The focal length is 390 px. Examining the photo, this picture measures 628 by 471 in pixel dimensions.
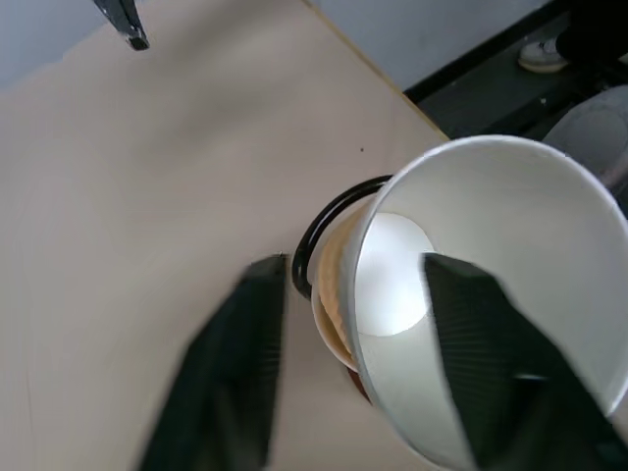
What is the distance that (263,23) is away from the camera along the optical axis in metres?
0.382

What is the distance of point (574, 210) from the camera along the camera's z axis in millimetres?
98

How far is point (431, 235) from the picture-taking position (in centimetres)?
16.4

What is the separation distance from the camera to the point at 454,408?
8.5 cm

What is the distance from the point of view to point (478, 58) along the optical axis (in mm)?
981

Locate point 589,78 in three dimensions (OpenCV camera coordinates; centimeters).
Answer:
(66.8, -38.4, 92.6)

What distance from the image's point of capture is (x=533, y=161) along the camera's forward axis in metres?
0.096

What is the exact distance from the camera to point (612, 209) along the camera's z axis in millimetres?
90

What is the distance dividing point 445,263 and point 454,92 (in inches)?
40.40

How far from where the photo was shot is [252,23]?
386 mm

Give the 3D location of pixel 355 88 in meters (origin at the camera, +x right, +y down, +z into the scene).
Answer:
(0.035, -0.124, 0.323)

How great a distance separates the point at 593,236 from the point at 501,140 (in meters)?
0.033

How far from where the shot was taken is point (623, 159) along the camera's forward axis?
12.64 inches

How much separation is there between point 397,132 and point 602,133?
186 millimetres

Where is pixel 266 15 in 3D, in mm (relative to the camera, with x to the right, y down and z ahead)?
(-48, -223, 385)
